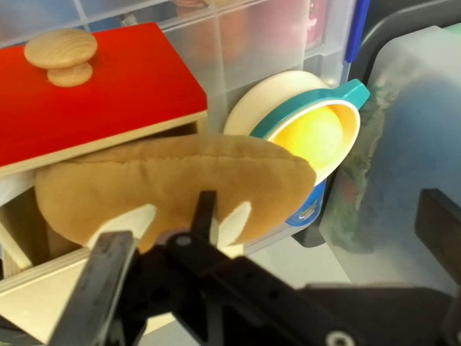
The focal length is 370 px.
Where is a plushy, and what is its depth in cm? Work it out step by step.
Location: (174, 177)
Endpoints: (37, 203), (314, 181)
Size in pixels = sqrt((314 - 37)**2 + (203 - 181)**2) = 278 px
Physical size ~ 12.9 cm
Depth = focal length * physical size / size in pixels = 370 * 12.9 / 278 = 17.2 cm
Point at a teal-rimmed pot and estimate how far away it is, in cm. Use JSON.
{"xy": [279, 105], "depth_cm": 30.8}
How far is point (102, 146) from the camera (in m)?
0.17
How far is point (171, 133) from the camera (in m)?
0.19
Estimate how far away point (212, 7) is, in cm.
26.2
